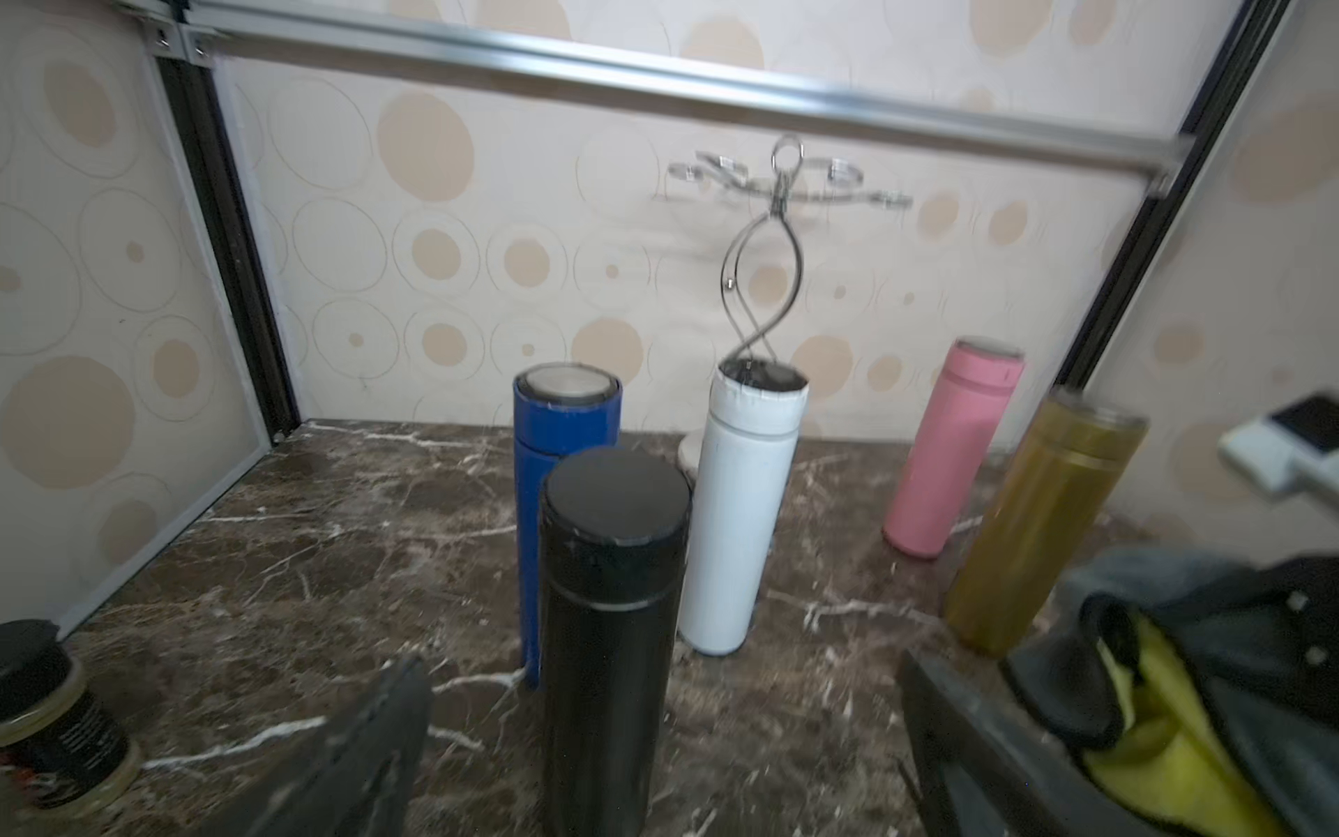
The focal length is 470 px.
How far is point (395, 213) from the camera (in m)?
0.57
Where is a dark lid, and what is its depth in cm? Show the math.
Position in the image: (616, 501)
Edge pixels: (604, 602), (622, 449)
Apparent span = sqrt((622 - 604)^2 + (602 - 449)^2) = 154 px
True span ≈ 6.1 cm
Distance = focal length * true span / apparent span = 470 * 6.1 / 154 = 18.6 cm
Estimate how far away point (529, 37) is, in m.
0.49
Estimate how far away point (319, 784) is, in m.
0.06
